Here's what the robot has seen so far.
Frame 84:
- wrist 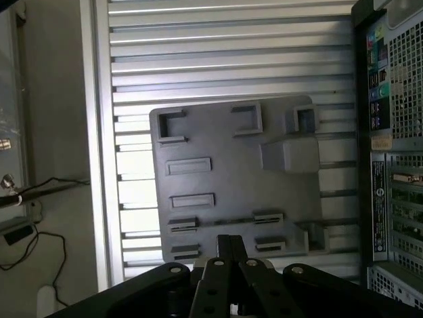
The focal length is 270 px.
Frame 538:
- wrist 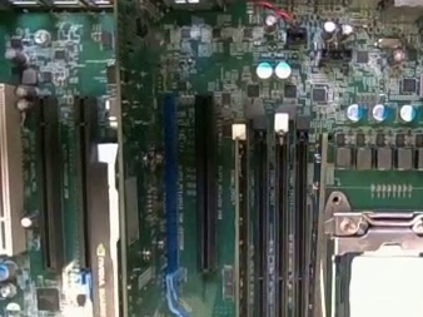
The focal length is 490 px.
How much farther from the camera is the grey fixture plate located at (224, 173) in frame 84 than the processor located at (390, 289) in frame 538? 4.4 inches
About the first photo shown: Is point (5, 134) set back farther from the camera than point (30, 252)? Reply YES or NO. NO
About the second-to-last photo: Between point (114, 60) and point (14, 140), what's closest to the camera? point (114, 60)
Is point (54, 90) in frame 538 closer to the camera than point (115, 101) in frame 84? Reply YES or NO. YES
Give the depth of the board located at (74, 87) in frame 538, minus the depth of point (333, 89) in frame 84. -3.7 inches
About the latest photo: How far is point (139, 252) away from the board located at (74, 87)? 4.1 inches
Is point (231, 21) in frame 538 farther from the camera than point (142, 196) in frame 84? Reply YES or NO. NO
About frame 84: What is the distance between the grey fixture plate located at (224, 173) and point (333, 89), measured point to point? 7.3 inches
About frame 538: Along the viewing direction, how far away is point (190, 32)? 10.2 inches
